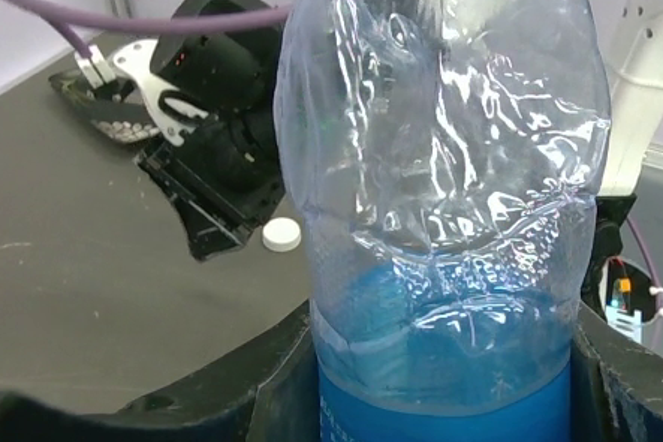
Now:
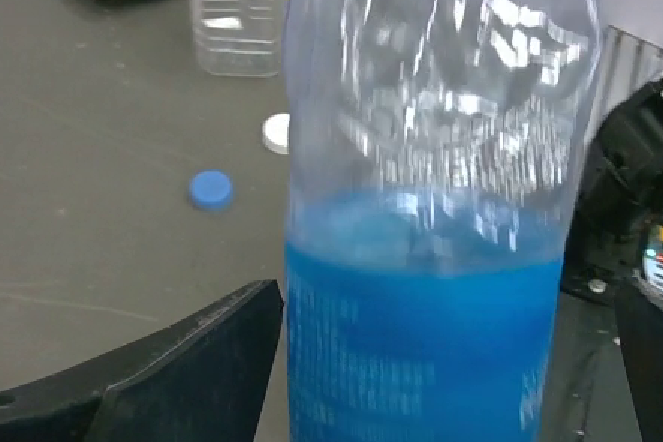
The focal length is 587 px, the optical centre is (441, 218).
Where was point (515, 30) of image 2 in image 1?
moved
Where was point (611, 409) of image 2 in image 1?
hidden
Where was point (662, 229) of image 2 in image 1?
[621, 281]
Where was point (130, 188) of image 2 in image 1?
[153, 290]
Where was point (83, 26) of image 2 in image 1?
[112, 168]
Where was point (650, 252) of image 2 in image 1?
[614, 302]
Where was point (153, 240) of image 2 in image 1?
[172, 331]
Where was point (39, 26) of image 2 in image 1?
[77, 171]
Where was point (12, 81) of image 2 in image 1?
[56, 216]
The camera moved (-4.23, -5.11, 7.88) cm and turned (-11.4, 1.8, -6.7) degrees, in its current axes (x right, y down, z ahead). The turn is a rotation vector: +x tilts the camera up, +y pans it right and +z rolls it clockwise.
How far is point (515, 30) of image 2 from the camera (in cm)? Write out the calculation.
In image 1: it moved, so can't triangulate
Depth by eye: about 11.0 cm
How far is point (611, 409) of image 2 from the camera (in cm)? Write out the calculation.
In image 1: hidden, so can't triangulate
Depth by eye: about 46.0 cm
